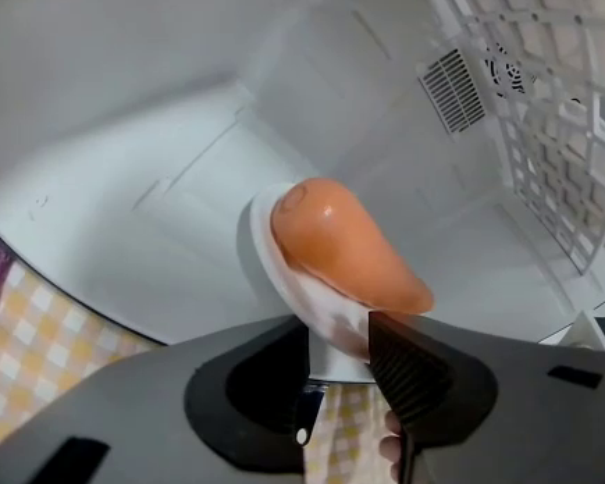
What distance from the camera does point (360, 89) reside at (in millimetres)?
156

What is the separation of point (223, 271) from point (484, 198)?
318mm

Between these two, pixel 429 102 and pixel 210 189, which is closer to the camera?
pixel 210 189

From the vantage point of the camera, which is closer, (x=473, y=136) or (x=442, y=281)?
(x=473, y=136)

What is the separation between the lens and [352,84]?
15.3 cm

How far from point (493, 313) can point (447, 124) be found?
219 mm

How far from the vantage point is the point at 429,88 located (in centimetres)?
14.2

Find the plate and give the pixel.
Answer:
(267, 257)

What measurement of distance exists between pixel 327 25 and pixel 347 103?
0.236ft

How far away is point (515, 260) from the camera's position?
168 mm

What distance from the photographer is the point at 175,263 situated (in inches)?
3.29

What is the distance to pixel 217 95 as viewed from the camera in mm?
144

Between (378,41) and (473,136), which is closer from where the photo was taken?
(378,41)

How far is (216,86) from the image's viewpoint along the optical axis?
14.2cm

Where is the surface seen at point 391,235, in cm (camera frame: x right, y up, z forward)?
(13.0, 0.7, 29.1)

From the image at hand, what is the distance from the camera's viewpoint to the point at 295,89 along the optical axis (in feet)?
0.534

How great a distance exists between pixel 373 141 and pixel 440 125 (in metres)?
0.076

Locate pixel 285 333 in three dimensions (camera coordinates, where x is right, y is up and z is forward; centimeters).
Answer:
(-0.8, -3.8, 8.7)
